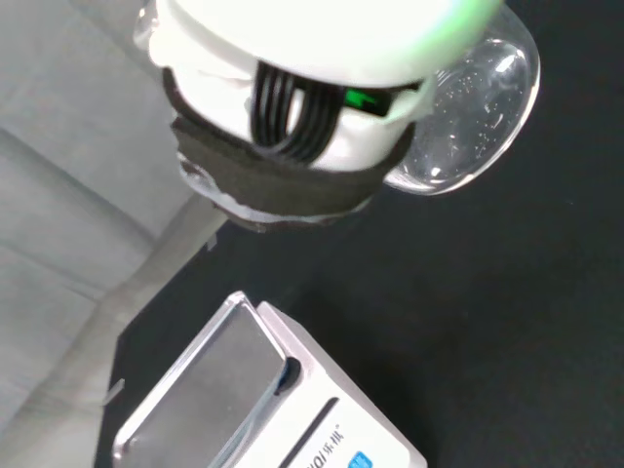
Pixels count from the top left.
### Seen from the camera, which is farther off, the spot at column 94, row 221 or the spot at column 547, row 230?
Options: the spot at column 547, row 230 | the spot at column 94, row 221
the spot at column 94, row 221

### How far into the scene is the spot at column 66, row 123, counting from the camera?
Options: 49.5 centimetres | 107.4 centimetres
107.4 centimetres

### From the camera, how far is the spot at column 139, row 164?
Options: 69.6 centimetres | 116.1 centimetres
116.1 centimetres

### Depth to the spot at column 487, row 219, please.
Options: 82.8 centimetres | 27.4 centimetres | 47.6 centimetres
47.6 centimetres

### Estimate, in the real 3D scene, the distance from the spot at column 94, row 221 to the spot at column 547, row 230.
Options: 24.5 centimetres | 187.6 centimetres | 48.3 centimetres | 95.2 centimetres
95.2 centimetres

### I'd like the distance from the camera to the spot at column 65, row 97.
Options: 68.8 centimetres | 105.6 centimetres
105.6 centimetres

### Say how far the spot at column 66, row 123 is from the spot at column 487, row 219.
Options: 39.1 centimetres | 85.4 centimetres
85.4 centimetres

